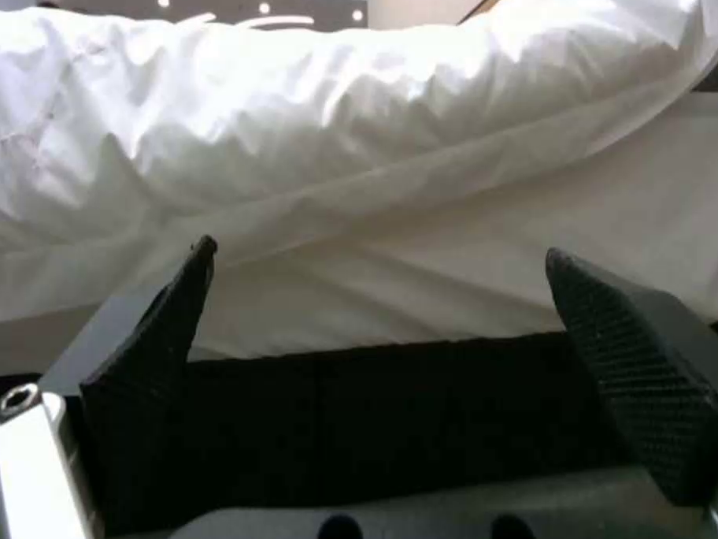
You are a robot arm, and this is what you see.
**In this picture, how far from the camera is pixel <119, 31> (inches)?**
Approximately 12.0 in.

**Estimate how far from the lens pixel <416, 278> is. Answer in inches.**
Approximately 13.1 in.

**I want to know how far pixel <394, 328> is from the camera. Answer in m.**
Approximately 0.347 m.

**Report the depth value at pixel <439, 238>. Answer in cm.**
Approximately 33.1 cm.

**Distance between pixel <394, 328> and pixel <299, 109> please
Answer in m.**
Approximately 0.165 m.

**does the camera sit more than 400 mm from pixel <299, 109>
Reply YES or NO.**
NO.

